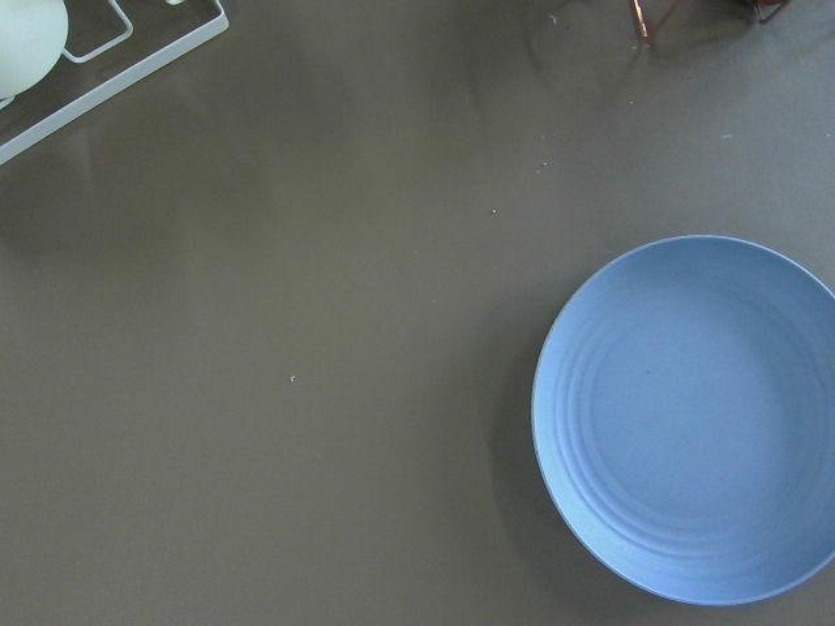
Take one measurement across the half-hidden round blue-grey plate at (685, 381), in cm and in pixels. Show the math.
Actual size ≈ 22.2 cm
Edges: (683, 238), (683, 600)
Apparent size = 600 - 238 = 362 px
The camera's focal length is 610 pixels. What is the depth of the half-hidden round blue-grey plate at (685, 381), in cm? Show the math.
Depth = focal length · actual size / apparent size = 610 · 22.2 / 362 = 37.4 cm
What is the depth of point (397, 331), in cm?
39.6
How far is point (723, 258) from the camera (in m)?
0.39
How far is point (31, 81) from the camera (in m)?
0.32
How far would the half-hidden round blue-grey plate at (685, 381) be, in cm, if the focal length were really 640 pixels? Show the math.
Depth = focal length · actual size / apparent size = 640 · 22.2 / 362 = 39.2 cm
